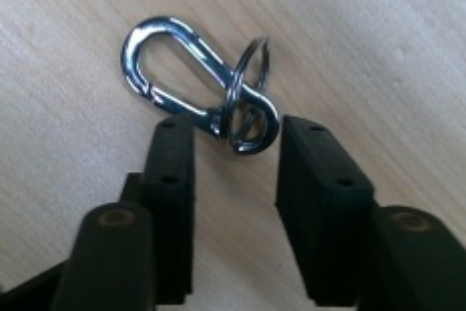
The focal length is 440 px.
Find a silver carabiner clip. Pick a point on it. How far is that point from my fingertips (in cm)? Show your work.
Where the fingertips would meet: at (236, 161), depth ≈ 11.2 cm
Silver carabiner clip: at (246, 99), depth ≈ 12.3 cm
Forward = object depth − fingertip depth = 12.3 − 11.2 = 1.1 cm
Right of the fingertips ≈ 0.4 cm
Down from the fingertips ≈ -1.7 cm
Straight-line distance = √(forward² + right² + down²) = √(1.1² + 0.4² + (-1.7)²) = 2.1 cm
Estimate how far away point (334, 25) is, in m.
0.12
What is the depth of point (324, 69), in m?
0.12
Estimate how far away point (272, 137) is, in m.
0.13
